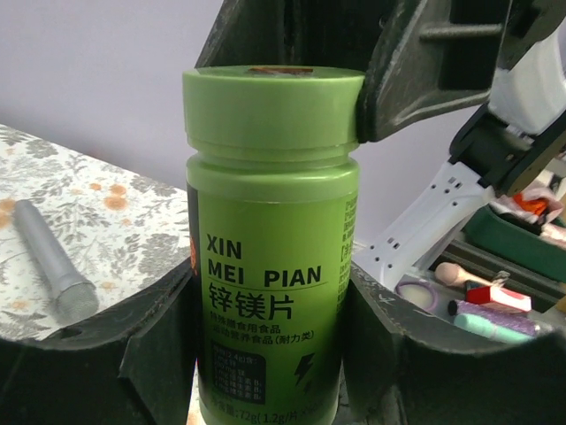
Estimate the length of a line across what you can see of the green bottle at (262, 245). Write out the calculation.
Actual size ≈ 4.5 cm
Opposite edges: (190, 245), (352, 245)
Apparent size = 352 - 190 = 162 px
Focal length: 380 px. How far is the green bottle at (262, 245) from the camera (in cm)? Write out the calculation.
Depth = focal length · actual size / apparent size = 380 · 4.5 / 162 = 10.6 cm
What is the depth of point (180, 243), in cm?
66.5
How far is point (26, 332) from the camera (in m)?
0.45
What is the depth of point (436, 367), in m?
0.06
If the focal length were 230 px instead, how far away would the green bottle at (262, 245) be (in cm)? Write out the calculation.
Depth = focal length · actual size / apparent size = 230 · 4.5 / 162 = 6.4 cm
